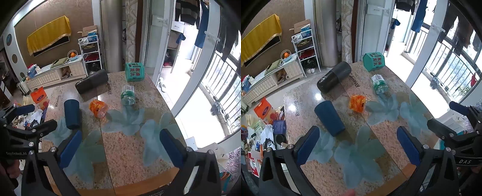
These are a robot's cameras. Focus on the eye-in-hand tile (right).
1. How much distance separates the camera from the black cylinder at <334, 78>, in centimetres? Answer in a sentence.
Relative to the camera, the black cylinder at <334, 78> sits at a depth of 38.2 centimetres.
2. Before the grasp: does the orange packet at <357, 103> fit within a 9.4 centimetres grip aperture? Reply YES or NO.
YES
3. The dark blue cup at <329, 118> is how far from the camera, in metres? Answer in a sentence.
Relative to the camera, the dark blue cup at <329, 118> sits at a depth of 0.282 metres.
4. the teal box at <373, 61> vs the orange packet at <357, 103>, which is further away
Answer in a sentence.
Comparing how far the teal box at <373, 61> and the orange packet at <357, 103> are from the camera, the farther is the teal box.
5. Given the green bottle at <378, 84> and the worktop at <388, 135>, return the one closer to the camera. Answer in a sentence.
Looking at the green bottle at <378, 84> and the worktop at <388, 135>, what sits nearer the lens is the worktop.
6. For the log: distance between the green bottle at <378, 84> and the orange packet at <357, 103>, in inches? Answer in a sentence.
A string stretched from the green bottle at <378, 84> to the orange packet at <357, 103> would measure 5.2 inches.
